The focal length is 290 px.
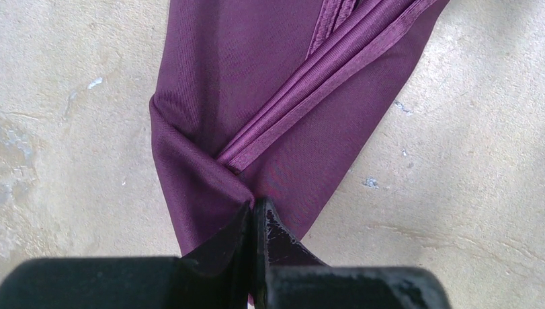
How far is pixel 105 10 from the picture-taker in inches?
5.48

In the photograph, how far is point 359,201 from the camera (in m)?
0.153

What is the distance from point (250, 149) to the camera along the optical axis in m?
0.145

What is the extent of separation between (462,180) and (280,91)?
10.4cm

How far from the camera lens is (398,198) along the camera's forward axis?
152mm

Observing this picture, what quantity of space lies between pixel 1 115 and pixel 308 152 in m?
0.164

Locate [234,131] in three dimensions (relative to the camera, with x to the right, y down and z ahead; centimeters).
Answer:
(-1.9, -1.2, 14.8)

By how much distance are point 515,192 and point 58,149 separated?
0.244m

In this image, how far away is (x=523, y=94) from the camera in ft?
0.448

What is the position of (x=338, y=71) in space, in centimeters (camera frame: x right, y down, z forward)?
(3.1, -3.9, 13.5)

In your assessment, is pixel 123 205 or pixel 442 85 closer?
pixel 442 85

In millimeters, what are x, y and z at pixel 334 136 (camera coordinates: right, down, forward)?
(31, -9, 143)

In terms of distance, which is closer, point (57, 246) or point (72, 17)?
point (72, 17)

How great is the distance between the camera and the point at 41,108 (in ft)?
0.497

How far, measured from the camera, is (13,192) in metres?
0.164

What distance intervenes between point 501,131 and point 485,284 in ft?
0.285

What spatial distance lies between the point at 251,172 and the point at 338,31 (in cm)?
7.9

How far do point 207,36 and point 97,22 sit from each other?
0.183 feet

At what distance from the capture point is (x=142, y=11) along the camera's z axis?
0.138 meters

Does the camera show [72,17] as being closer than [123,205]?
Yes

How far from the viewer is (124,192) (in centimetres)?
16.0
